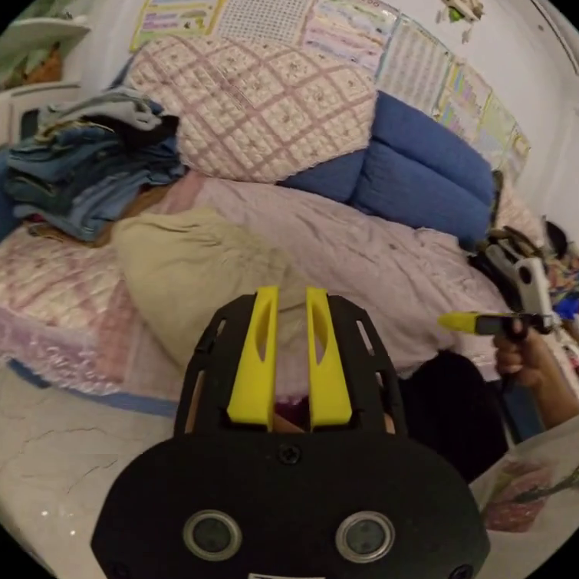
Which sits closer to the camera, pixel (233, 137) or pixel (462, 202), in this frame?
Answer: pixel (233, 137)
Depth reading at pixel (473, 214)? (in cm) Digits only.
Answer: 150
Say which is more distant from the camera: pixel (399, 149) or pixel (228, 195).
Answer: pixel (399, 149)
Let me know the depth of pixel (420, 166). (in cm) Digits only.
Answer: 129
What depth does the camera see pixel (455, 177) at? (in cm) Digits only.
Answer: 135
Distance, pixel (228, 195) to pixel (473, 214)? (in cm) Digits only.
Answer: 210
